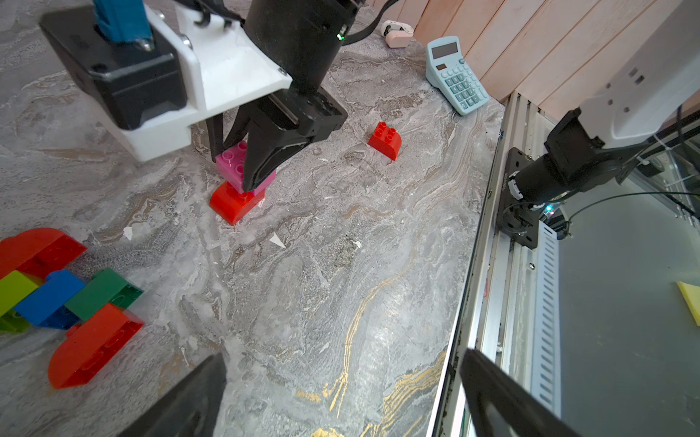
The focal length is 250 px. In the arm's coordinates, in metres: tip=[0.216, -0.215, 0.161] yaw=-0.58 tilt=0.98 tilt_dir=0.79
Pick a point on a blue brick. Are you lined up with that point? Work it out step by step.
Blue brick: pixel (54, 287)
Where the gripper would land if lowered vertically: (297, 362)
Gap right in the picture ≈ -0.173 m
Gap up in the picture ≈ 0.043 m
Picture right, in the arm's axes = (cos(yaw), sin(yaw)) = (cos(-0.58), sin(-0.58)) = (0.836, -0.548)
Picture up, in the arm's axes = (-sin(yaw), cos(yaw)) = (0.548, 0.836)
Move = gap right · picture right + gap up · picture up = -0.173 · (0.836, -0.548) + 0.043 · (0.548, 0.836) = (-0.121, 0.131) m
New position = tip + move = (0.216, -0.215) + (-0.121, 0.131) = (0.095, -0.084) m
Distance to move = √((-0.121)² + 0.131²) = 0.178 m
Lined up (within 0.02 m)? 0.178 ≥ 0.02, so no
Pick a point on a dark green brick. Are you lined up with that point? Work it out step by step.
Dark green brick: pixel (108, 288)
Where the gripper would land if lowered vertically: (297, 362)
Gap right in the picture ≈ -0.144 m
Gap up in the picture ≈ 0.044 m
Picture right, in the arm's axes = (cos(yaw), sin(yaw)) = (cos(-0.58), sin(-0.58)) = (0.836, -0.548)
Picture up, in the arm's axes = (-sin(yaw), cos(yaw)) = (0.548, 0.836)
Move = gap right · picture right + gap up · picture up = -0.144 · (0.836, -0.548) + 0.044 · (0.548, 0.836) = (-0.096, 0.116) m
New position = tip + move = (0.216, -0.215) + (-0.096, 0.116) = (0.120, -0.099) m
Distance to move = √((-0.096)² + 0.116²) = 0.151 m
Lined up (within 0.02 m)? 0.151 ≥ 0.02, so no
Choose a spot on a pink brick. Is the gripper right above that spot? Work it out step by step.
Pink brick: pixel (232, 160)
Where the gripper would land if lowered vertically: (297, 362)
Gap right in the picture ≈ -0.076 m
Gap up in the picture ≈ 0.145 m
Picture right, in the arm's axes = (cos(yaw), sin(yaw)) = (cos(-0.58), sin(-0.58)) = (0.836, -0.548)
Picture up, in the arm's axes = (-sin(yaw), cos(yaw)) = (0.548, 0.836)
Move = gap right · picture right + gap up · picture up = -0.076 · (0.836, -0.548) + 0.145 · (0.548, 0.836) = (0.016, 0.163) m
New position = tip + move = (0.216, -0.215) + (0.016, 0.163) = (0.232, -0.052) m
Distance to move = √(0.016² + 0.163²) = 0.164 m
Lined up (within 0.02 m)? 0.164 ≥ 0.02, so no
